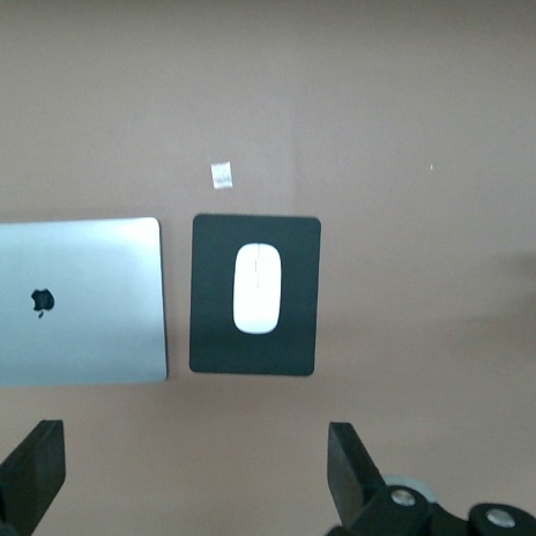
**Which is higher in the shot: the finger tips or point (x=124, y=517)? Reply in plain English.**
In the shot, the finger tips appear higher than point (x=124, y=517).

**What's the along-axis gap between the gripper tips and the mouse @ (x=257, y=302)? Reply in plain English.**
The forward offset of the mouse @ (x=257, y=302) from the gripper's fingertips along the approach axis is 41 cm.

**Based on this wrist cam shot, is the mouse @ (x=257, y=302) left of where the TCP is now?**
Nope.

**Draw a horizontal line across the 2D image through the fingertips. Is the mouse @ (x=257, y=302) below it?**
Nope.

